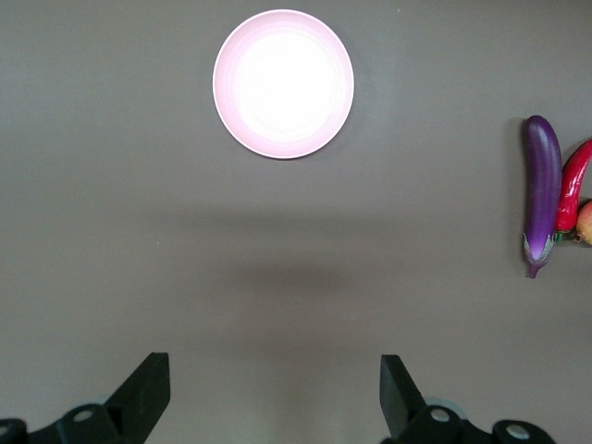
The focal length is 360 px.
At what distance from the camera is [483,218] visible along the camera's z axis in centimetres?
55.8

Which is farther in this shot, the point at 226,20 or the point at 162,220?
the point at 162,220

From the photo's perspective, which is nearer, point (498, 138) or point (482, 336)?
point (498, 138)

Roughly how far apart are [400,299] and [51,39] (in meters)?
0.653

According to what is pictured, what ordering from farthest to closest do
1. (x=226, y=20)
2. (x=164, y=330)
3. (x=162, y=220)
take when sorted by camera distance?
1. (x=164, y=330)
2. (x=162, y=220)
3. (x=226, y=20)

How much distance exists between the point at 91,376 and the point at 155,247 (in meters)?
0.270

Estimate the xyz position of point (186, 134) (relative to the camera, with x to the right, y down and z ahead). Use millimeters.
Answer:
(-168, -137, 535)

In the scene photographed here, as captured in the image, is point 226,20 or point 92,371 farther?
point 92,371

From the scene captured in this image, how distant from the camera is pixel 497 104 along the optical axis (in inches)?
20.57

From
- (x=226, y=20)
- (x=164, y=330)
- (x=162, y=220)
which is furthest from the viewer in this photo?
(x=164, y=330)

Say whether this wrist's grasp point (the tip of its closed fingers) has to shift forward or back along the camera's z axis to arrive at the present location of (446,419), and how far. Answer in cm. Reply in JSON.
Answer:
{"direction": "back", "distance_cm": 6.3}

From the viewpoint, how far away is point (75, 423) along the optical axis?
99 millimetres

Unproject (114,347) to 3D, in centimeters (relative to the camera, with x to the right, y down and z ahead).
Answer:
(-31.7, 20.8, 61.1)

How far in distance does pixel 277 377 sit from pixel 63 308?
381 mm

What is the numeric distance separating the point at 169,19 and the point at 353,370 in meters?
0.616

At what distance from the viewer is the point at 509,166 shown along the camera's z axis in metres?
0.541

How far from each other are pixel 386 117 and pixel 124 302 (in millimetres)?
512

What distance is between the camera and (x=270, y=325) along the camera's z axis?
598 millimetres

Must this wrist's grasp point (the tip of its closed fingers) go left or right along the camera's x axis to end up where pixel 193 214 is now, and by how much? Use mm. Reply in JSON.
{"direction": "left", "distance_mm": 154}

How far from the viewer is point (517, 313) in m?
0.589

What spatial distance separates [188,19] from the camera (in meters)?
0.502

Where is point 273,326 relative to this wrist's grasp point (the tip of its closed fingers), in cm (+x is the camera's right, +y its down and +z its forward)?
(-3.2, 10.6, 43.4)

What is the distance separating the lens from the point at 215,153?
54.1 centimetres

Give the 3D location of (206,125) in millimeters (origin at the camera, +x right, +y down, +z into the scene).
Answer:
(-137, -150, 532)

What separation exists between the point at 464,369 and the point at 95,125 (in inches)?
28.15

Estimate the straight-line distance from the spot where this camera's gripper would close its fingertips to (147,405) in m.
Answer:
0.057

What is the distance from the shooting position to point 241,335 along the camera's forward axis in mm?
603
